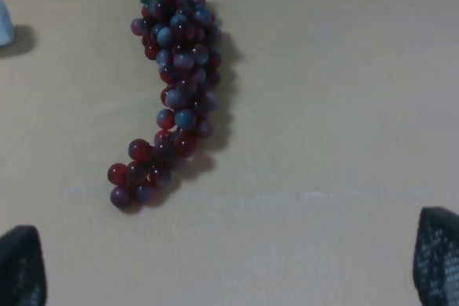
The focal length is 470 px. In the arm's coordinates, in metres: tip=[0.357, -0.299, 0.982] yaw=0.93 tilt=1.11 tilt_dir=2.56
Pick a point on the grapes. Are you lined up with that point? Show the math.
Grapes: pixel (172, 85)
Where the gripper would land if lowered vertically: below the image
Error right in the image: about -0.056 m
Error up in the image: about 0.254 m
Image right, in the arm's axes = (cos(yaw), sin(yaw)) = (cos(0.93), sin(0.93)) = (0.598, 0.802)
Image up, in the arm's axes = (-sin(yaw), cos(yaw)) = (-0.802, 0.598)
Move = error right * image right + error up * image up = -0.056 * (0.598, 0.802) + 0.254 * (-0.802, 0.598) = (-0.237, 0.107) m
New position = tip + move = (0.357, -0.299) + (-0.237, 0.107) = (0.120, -0.192) m
Length of the move = sqrt((-0.237)^2 + 0.107^2) = 0.260 m
Lined up (within 0.02 m)? 0.260 >= 0.02, so no
